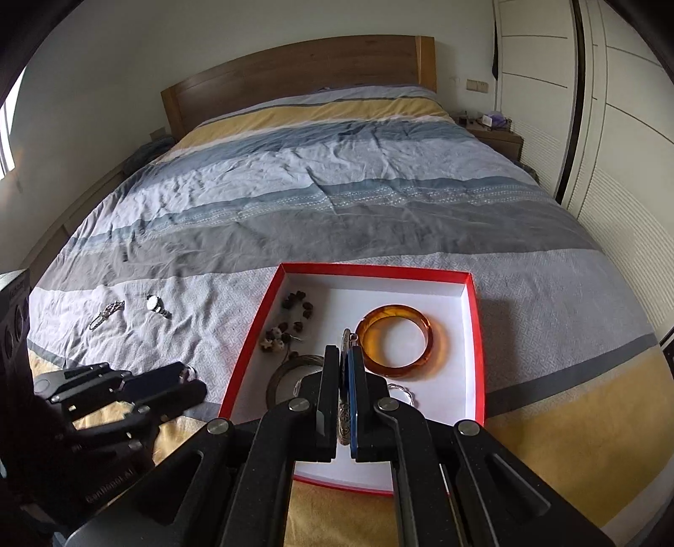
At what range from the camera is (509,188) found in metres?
0.442

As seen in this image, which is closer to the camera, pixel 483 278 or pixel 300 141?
pixel 483 278

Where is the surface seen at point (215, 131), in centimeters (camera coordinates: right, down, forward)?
(-67.7, -82.6, 107.3)

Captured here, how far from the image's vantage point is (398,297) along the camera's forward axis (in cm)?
27.5

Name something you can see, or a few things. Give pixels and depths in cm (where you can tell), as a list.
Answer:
- nightstand (497, 139): 115.1 cm
- red box (374, 269): 26.3 cm
- thin silver bangle (346, 336)
- wooden headboard (294, 80): 120.3 cm
- amber bangle (396, 341)

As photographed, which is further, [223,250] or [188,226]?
[188,226]

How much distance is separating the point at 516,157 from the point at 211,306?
68.73 inches

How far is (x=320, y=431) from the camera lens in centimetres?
6.4

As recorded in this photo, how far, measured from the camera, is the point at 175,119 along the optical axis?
1.280 metres

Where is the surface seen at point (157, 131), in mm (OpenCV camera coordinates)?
(-1459, -1223, 1364)

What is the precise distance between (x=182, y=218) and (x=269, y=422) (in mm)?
594

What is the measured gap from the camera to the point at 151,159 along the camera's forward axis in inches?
50.81

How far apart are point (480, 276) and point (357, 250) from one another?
159 millimetres

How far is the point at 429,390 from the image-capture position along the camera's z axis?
0.208 meters

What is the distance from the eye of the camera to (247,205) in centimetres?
49.2

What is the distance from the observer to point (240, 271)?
339 millimetres

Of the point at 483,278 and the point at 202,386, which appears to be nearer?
the point at 202,386
